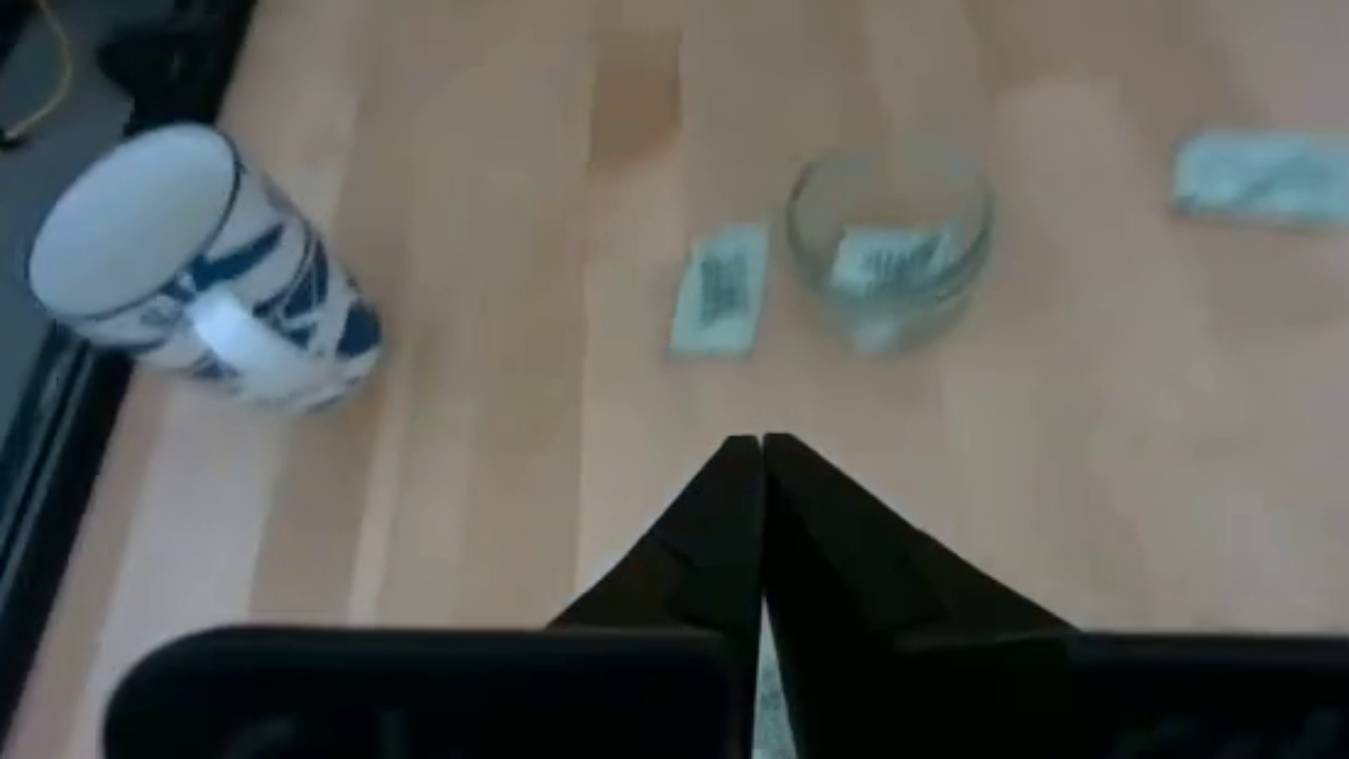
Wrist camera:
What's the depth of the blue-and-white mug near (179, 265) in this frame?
26.1 centimeters
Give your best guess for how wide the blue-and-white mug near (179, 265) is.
7.5 centimeters
